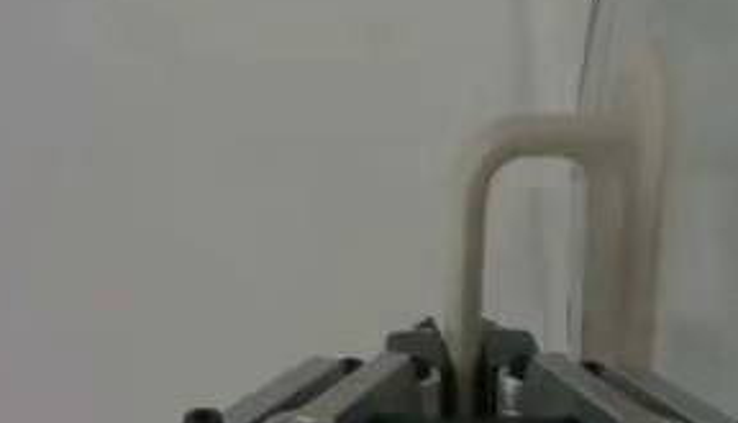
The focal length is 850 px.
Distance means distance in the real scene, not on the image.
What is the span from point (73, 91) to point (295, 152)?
6.02 inches

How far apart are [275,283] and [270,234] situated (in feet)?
0.112

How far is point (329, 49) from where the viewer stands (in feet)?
1.819

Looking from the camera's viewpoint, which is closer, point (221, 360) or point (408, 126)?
point (408, 126)

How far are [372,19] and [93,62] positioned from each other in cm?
18.7

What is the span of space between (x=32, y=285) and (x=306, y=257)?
18.8 cm

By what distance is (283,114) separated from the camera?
56.5 centimetres

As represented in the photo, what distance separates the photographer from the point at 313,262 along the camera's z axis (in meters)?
0.589

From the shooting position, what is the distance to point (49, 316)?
23.68 inches

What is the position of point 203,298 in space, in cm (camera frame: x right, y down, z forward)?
(-11.3, 5.8, 59.7)

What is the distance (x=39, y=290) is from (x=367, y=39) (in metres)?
0.282

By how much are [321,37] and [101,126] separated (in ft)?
0.523

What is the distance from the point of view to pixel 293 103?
22.19 inches

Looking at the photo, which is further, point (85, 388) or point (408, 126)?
point (85, 388)

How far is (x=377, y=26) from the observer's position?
55.4cm

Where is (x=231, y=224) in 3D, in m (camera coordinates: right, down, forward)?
(-0.093, 0.007, 0.586)

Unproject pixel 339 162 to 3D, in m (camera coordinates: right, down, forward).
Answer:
(-0.019, -0.034, 0.570)

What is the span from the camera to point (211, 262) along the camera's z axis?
1.941ft

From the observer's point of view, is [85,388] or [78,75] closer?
[78,75]

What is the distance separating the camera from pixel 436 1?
1.793 feet

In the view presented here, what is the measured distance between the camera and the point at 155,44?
56.0 cm
